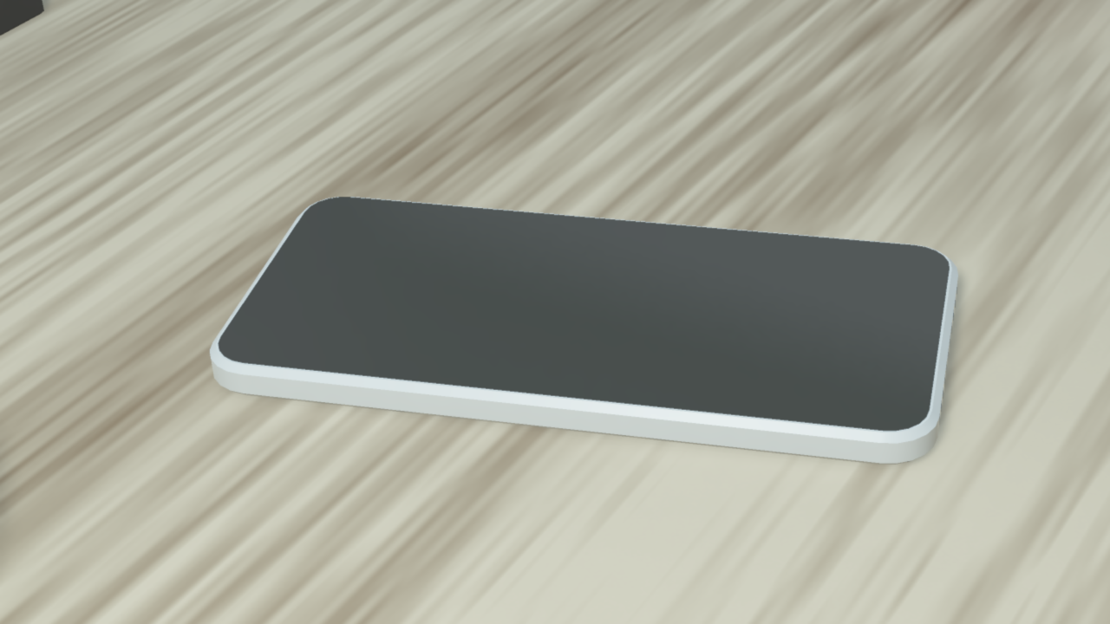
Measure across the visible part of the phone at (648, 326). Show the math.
Physical span ≈ 15.5 cm
Opposite edges: (252, 284), (947, 359)
Span in the image = √((947 − 252)² + (359 − 284)²) = 699 px
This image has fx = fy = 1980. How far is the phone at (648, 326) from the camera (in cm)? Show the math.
Distance from the camera = focal length × physical span / span in the image = 1980 × 15.5 / 699 = 43.9 cm
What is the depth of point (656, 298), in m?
0.437
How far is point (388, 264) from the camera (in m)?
0.453
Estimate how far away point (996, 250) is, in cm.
46.3
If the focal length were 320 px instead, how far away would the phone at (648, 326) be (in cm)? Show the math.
Distance from the camera = focal length × physical span / span in the image = 320 × 15.5 / 699 = 7.1 cm
